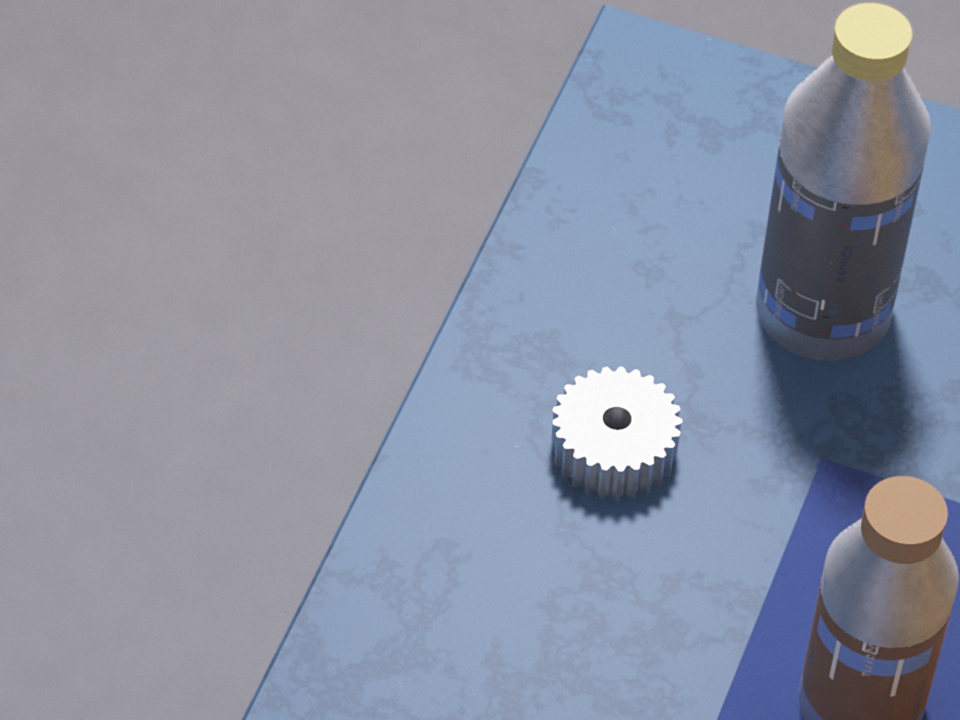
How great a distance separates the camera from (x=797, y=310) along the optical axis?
1301mm

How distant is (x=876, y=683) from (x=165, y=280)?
1.396m

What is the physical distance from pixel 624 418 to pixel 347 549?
13.0cm

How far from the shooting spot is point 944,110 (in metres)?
1.412

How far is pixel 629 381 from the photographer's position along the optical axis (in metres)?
1.285

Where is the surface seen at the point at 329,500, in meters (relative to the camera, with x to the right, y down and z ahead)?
(-0.116, 0.108, 2.351)

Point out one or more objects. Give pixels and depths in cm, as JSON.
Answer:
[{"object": "gear", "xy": [615, 433], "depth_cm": 126.8}]

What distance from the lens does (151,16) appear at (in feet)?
8.724

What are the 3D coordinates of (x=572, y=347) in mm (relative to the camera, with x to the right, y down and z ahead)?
(40, -5, 1322)

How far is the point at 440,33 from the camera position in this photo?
2.654 metres

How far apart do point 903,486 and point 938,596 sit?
1.77 inches

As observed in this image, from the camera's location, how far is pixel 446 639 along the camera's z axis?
1230 millimetres

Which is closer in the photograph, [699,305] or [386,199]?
[699,305]

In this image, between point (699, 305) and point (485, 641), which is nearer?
point (485, 641)

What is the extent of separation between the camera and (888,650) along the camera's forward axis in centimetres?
113.8

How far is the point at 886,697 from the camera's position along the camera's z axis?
45.86 inches
